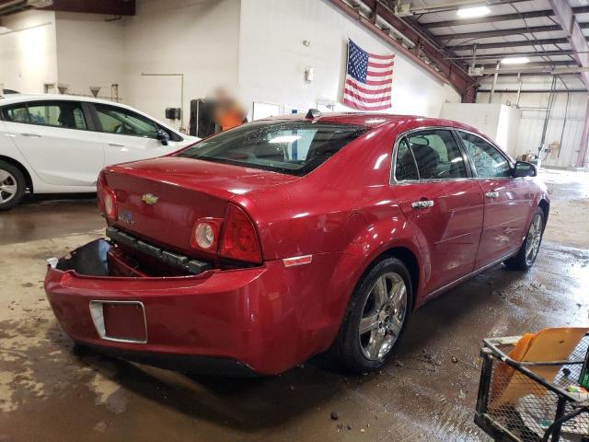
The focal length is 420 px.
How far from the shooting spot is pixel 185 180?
181cm

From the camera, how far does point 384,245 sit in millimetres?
2012

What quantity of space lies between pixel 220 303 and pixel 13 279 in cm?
236

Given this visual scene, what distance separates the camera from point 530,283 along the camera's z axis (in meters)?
3.89

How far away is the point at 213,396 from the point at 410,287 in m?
1.19

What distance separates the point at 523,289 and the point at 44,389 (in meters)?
3.61

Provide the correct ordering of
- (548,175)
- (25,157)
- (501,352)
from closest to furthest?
(501,352)
(25,157)
(548,175)

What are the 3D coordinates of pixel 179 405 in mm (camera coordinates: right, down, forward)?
(-513, 819, 1883)

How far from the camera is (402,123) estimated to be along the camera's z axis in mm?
2420

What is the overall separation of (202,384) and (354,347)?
0.76 m

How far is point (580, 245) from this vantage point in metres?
5.62

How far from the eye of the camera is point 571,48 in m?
14.1

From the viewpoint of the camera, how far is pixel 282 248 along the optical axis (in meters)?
1.61

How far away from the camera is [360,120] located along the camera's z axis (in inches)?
97.1

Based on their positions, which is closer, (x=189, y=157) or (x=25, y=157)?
(x=189, y=157)

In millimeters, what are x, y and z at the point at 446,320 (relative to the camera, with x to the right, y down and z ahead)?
(1070, 701, 2979)

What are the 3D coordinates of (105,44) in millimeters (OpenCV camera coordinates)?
(-4469, -4165, 10023)

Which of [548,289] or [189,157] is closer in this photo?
[189,157]

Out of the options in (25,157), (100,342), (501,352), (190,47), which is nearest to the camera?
(501,352)

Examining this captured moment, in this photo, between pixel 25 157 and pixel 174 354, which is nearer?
pixel 174 354

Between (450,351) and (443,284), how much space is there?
41 centimetres

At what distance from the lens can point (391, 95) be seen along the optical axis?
42.5ft

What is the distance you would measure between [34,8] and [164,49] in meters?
3.24
